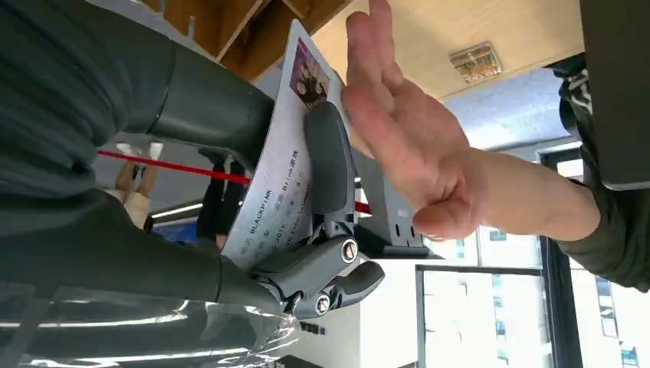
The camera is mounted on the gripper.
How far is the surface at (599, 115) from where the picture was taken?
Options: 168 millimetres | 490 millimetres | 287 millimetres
168 millimetres
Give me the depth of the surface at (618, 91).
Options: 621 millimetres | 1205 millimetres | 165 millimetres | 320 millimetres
165 millimetres
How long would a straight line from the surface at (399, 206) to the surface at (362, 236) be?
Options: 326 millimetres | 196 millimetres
196 millimetres
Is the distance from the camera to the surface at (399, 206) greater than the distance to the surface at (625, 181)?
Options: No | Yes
Yes
